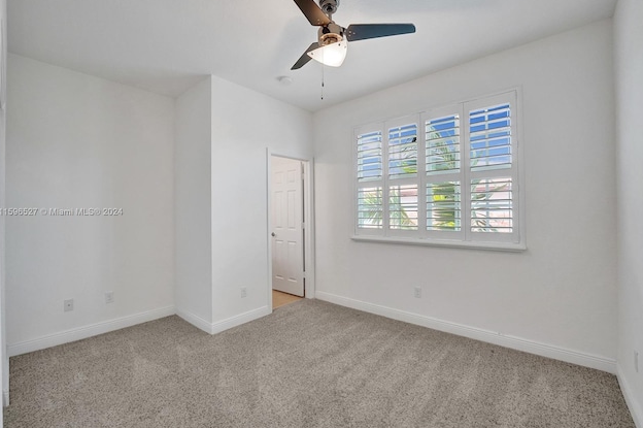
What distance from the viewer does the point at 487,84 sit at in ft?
9.24

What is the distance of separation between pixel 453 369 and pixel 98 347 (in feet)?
10.5

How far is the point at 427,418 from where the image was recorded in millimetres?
1839

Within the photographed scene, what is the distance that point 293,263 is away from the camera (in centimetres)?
452

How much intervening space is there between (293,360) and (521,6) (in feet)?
10.8

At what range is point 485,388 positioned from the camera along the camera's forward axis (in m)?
2.13

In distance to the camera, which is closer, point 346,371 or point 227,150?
point 346,371

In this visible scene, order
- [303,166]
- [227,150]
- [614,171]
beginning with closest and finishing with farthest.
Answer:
1. [614,171]
2. [227,150]
3. [303,166]

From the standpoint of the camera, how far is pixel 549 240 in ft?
8.26

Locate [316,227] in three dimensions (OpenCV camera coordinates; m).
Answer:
(-0.07, 0.19, 4.27)

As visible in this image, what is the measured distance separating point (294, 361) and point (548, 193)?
261 centimetres

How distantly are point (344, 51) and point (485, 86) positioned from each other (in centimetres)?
169

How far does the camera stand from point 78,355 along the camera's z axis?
2.63 metres

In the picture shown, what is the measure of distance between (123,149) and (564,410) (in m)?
4.52

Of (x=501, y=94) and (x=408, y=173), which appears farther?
(x=408, y=173)

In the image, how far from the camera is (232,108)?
10.9 feet

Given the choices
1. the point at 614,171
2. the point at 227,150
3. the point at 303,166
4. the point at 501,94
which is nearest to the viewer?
the point at 614,171

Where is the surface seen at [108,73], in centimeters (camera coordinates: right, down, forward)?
(-221, -146, 303)

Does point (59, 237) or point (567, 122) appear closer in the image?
point (567, 122)

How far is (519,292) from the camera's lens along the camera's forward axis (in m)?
2.66

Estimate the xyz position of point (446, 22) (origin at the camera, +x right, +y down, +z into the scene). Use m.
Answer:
(0.98, -1.50, 2.28)

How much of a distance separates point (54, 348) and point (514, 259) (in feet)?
14.3

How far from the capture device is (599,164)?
231 centimetres
